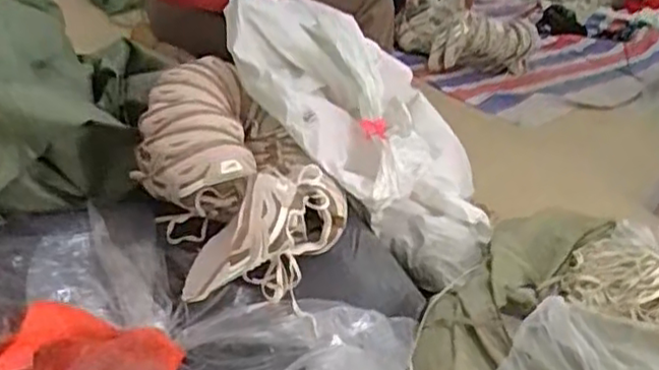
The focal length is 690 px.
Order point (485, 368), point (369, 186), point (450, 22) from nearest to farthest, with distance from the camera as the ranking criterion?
1. point (485, 368)
2. point (369, 186)
3. point (450, 22)

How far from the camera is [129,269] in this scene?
3.470ft

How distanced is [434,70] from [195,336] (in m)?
2.01

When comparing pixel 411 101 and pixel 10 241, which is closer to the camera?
pixel 10 241

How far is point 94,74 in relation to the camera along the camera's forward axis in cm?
141.8

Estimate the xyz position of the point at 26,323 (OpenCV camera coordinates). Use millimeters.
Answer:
(-399, 183, 909)

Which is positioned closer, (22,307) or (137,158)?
(22,307)

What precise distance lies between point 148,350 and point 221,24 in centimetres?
93.1

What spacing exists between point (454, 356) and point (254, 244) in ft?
1.20

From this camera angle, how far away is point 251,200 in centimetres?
95.9

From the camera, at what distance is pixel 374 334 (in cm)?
108.4

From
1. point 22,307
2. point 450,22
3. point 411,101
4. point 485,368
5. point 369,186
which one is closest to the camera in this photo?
point 22,307

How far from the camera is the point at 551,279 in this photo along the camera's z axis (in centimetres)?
119.3

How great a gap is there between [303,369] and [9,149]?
1.916 ft

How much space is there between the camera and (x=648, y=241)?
1285 millimetres

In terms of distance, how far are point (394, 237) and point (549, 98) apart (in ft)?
4.88

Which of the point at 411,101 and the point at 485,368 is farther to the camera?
the point at 411,101

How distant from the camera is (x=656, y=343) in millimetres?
942

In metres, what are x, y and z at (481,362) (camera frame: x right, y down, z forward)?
(0.230, 0.269, 1.044)

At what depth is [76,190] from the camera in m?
1.17

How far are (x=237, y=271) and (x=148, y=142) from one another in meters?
0.25

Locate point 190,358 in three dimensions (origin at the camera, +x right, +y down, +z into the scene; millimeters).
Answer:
(-197, 247, 980)

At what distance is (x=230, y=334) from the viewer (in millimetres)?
1025
